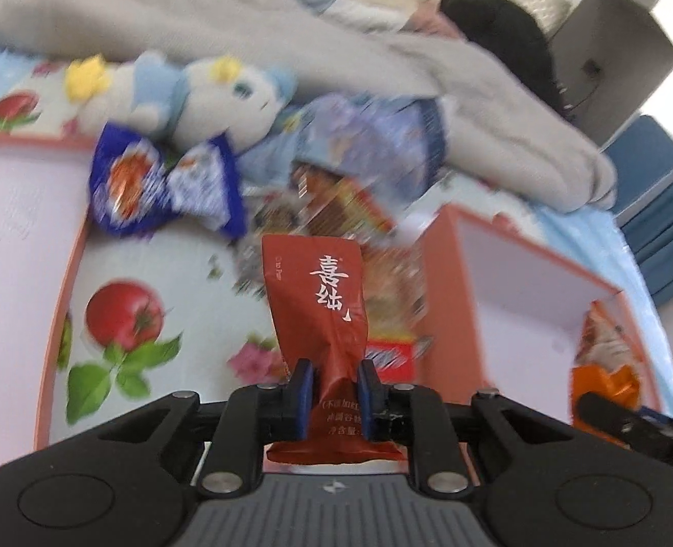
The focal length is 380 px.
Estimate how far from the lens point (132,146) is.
0.316 meters.
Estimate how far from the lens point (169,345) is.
0.280 meters.
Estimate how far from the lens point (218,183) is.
0.352 meters.
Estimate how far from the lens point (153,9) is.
0.430 meters.
